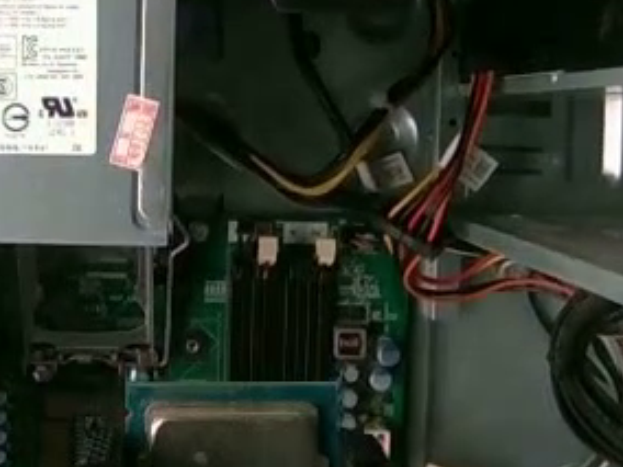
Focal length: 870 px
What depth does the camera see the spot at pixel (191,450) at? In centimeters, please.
15.6 cm
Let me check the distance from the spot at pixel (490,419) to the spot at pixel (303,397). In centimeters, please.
22.0 cm
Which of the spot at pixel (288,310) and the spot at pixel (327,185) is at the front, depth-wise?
The spot at pixel (327,185)
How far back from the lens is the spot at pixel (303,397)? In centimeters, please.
16.6 cm
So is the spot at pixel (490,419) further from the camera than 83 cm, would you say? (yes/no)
No
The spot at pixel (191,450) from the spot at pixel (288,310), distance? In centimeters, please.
17.3 cm
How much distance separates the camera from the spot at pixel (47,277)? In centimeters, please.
31.5 cm
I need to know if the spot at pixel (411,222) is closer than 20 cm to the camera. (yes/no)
No
